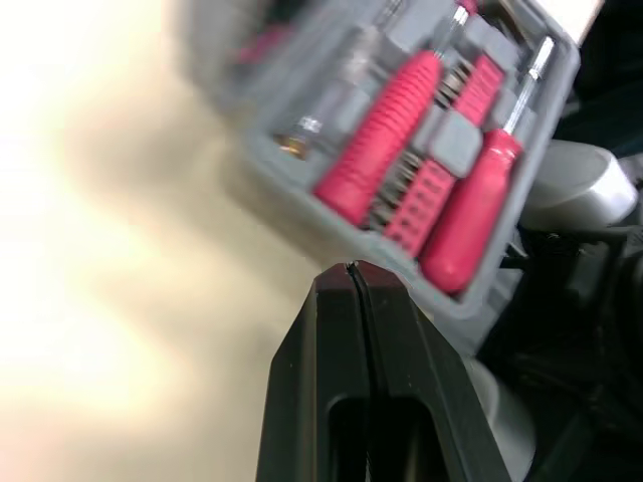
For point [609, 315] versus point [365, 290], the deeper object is point [609, 315].
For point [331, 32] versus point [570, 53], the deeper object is point [570, 53].
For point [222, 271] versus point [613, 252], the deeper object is point [613, 252].
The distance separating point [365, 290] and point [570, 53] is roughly 19.9 centimetres.
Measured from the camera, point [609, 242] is 16.1 centimetres away.
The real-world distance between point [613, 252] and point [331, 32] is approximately 13.9 centimetres.
